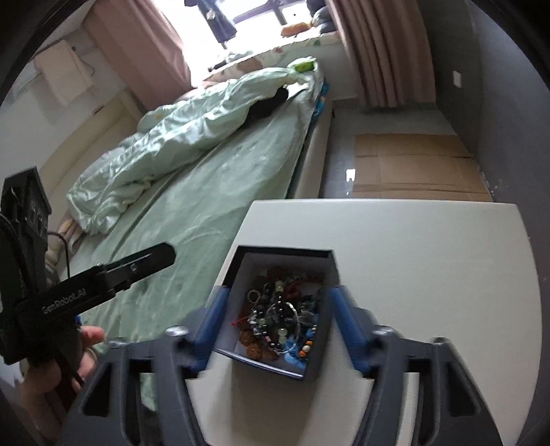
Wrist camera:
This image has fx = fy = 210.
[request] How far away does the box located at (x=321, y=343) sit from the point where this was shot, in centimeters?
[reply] about 16.5 centimeters
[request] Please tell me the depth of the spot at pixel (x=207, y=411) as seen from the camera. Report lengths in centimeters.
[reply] about 17.1 centimeters
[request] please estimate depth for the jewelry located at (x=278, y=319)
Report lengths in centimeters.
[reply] about 18.9 centimeters
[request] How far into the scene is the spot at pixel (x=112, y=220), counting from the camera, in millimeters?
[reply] about 631 millimeters
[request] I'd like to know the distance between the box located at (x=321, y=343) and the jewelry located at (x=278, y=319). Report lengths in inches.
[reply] about 1.8 inches
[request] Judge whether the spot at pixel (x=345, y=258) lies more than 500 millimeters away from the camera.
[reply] no
